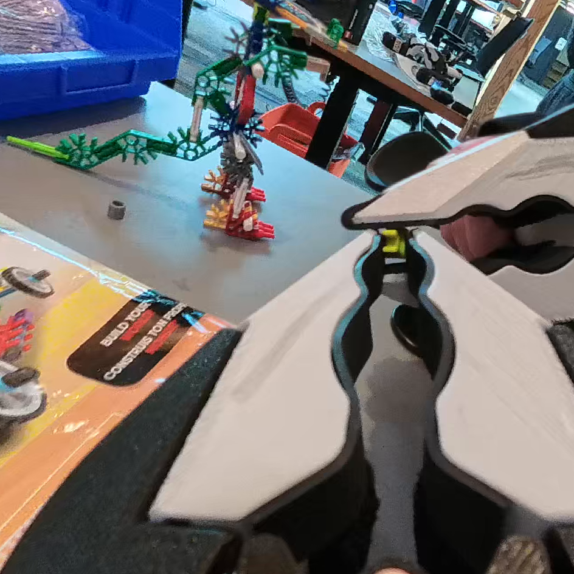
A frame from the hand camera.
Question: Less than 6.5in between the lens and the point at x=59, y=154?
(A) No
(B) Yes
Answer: (A) No

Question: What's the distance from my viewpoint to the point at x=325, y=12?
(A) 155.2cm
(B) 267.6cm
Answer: (A) 155.2cm

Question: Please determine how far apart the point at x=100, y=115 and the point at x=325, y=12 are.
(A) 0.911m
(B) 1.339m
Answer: (B) 1.339m

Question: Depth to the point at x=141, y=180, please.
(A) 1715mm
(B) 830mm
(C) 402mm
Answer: (C) 402mm

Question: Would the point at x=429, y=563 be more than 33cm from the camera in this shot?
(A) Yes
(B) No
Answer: (B) No

